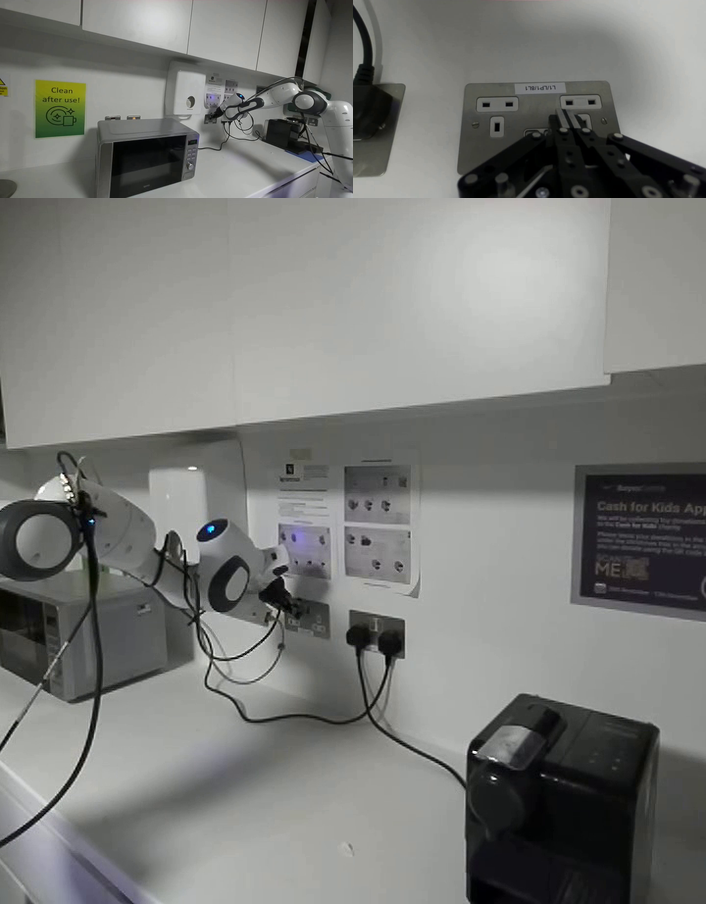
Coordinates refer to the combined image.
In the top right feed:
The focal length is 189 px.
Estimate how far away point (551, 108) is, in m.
0.183
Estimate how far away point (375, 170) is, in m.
0.159
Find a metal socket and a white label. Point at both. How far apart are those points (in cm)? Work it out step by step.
Metal socket: pixel (536, 110), depth ≈ 18.2 cm
White label: pixel (541, 88), depth ≈ 19.1 cm
Offset in the image plane ≈ 2.2 cm
Depth offset = 19.1 - 18.2 = 0.9 cm
Straight-line distance = √(offset in the image plane² + depth offset²) = √(2.2² + 0.9²) = 2.4 cm
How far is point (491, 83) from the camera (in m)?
0.191
